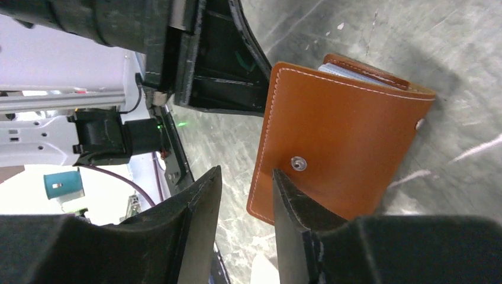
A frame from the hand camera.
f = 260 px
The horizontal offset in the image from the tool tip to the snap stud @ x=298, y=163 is 1.1 inches right.
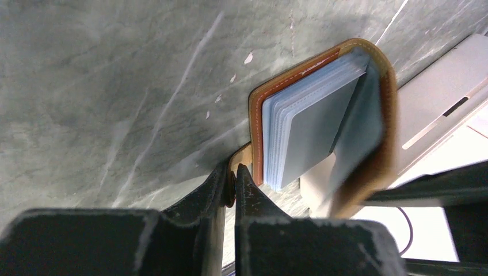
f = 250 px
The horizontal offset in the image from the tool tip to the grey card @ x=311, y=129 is 1.7 inches right.
